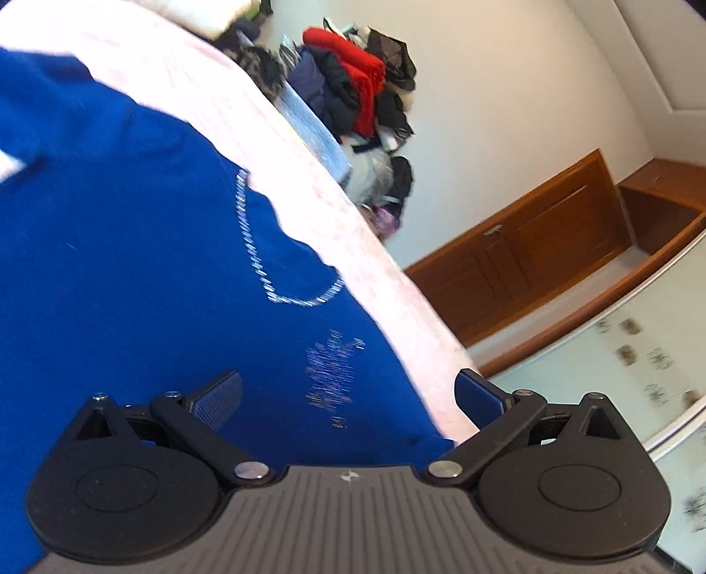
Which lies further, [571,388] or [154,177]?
[571,388]

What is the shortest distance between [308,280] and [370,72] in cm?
151.8

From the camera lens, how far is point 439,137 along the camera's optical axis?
2.075 m

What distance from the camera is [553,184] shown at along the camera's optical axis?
2.033 m

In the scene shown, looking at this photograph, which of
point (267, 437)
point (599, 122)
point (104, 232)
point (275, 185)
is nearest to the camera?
point (104, 232)

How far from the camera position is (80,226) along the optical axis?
0.486ft

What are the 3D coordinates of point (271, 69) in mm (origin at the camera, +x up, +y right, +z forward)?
(498, -171, 596)

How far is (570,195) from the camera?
6.672 feet

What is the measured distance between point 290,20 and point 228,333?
2.687 m

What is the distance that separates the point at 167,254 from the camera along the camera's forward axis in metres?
0.205

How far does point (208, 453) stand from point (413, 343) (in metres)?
0.521

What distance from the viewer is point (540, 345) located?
1392mm

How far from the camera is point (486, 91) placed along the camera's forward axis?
1.863 meters

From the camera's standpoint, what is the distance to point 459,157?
6.933 feet

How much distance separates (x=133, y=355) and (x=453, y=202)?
2.391m

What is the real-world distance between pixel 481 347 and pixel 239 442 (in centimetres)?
277.9

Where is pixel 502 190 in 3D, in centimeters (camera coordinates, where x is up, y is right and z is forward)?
(75.8, 113.2, 215.4)

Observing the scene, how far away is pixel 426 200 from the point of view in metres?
2.288

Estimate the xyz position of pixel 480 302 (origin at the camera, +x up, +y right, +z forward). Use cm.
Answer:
(-6.8, 107.0, 252.8)

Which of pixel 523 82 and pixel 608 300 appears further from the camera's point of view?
pixel 523 82

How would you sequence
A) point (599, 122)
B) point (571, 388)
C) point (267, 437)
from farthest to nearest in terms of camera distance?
point (599, 122) → point (571, 388) → point (267, 437)

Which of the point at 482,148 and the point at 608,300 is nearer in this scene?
the point at 608,300

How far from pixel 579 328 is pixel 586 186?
1.412m
